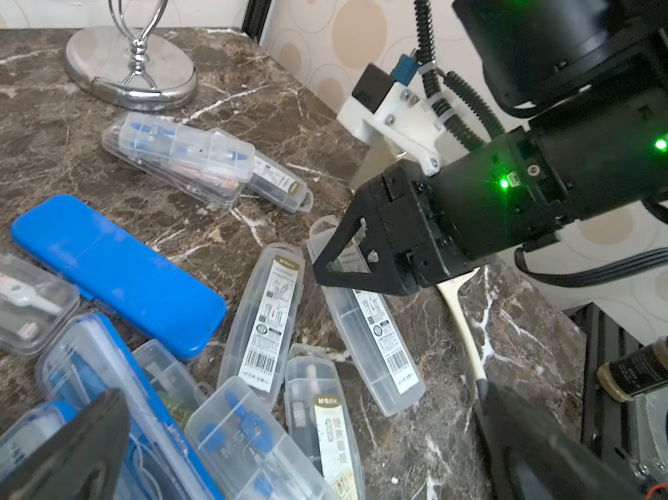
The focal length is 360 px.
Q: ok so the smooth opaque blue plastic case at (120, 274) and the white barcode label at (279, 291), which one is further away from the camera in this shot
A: the white barcode label
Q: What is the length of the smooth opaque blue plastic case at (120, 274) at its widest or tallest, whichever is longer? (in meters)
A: 0.157 meters
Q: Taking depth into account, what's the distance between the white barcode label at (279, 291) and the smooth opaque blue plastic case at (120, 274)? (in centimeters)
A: 12.0 centimeters
